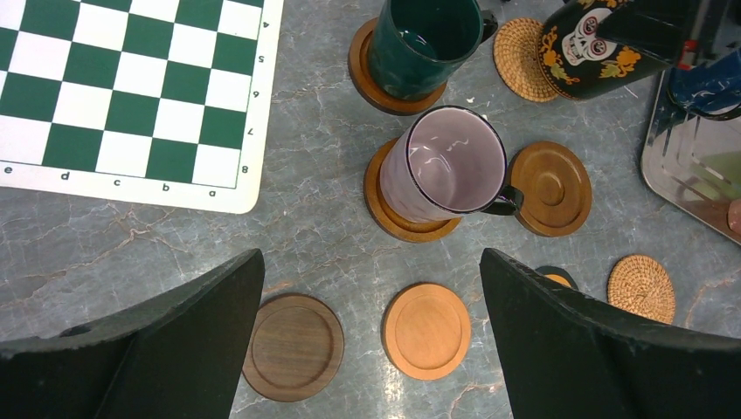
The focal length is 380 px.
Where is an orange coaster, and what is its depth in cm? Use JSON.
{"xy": [549, 175], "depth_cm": 43.0}
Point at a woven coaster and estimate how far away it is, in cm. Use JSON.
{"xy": [639, 285], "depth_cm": 44.3}
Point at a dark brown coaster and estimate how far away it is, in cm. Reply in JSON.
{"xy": [397, 106], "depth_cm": 38.6}
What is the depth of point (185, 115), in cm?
33.6
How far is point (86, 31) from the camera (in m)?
0.32
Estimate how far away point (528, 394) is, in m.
0.10
